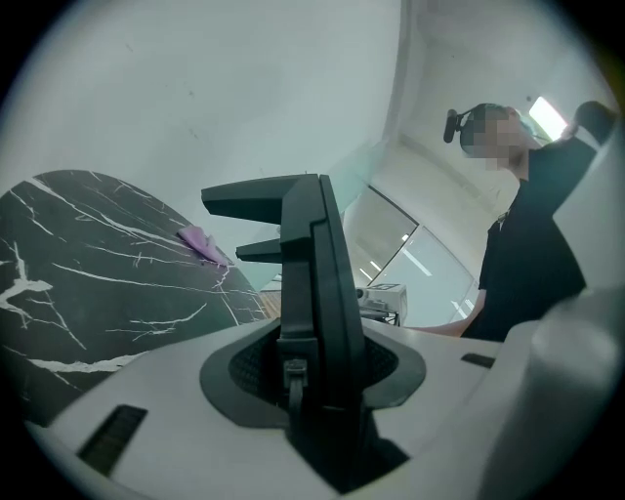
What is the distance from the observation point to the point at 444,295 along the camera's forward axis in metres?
1.46

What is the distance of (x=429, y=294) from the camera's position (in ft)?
5.00

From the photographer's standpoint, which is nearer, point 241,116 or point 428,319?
point 241,116

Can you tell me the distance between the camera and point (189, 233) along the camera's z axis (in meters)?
0.47

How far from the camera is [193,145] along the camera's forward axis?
407mm

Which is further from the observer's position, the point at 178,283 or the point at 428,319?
the point at 428,319

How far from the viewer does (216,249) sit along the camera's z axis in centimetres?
59.2

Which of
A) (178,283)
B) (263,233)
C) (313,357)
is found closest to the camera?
(313,357)

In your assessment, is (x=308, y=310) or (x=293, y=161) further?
(x=293, y=161)

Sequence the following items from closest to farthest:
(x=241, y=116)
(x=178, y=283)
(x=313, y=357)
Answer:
(x=313, y=357) < (x=178, y=283) < (x=241, y=116)

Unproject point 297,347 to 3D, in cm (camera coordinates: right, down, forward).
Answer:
(-0.8, 5.5, 7.2)

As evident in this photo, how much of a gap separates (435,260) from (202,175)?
236.8cm

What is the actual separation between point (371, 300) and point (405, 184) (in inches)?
88.76

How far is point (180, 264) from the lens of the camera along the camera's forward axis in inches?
13.22

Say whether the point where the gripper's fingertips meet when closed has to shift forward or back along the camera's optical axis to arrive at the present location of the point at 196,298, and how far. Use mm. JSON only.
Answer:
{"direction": "forward", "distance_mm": 197}

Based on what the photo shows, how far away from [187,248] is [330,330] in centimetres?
55.3

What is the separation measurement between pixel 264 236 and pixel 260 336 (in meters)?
1.20

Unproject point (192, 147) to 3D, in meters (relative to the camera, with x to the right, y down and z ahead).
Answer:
(-0.456, -0.384, 0.412)

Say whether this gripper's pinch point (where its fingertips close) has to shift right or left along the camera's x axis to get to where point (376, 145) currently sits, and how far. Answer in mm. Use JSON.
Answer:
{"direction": "right", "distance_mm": 733}

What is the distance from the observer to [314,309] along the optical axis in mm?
86

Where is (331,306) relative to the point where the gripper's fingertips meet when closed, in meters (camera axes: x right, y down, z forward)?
(0.004, -0.019, -0.028)

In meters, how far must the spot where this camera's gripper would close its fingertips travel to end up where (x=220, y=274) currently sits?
0.51

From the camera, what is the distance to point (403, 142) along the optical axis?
193.4cm

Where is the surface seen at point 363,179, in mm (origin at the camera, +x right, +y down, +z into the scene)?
(691, -900, 1787)

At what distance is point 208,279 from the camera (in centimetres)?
40.9

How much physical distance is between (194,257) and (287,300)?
0.51m

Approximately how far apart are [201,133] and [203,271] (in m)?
0.52
